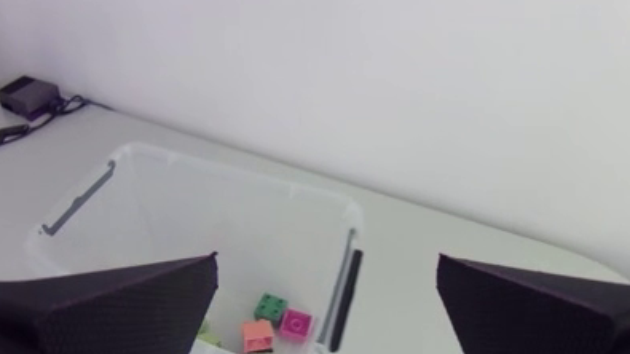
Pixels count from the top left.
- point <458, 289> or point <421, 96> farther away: point <421, 96>
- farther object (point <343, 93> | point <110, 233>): point <343, 93>
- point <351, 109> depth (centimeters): 57.8
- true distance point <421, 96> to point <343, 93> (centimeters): 12.5
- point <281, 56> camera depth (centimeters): 57.0
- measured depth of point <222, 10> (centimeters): 55.6
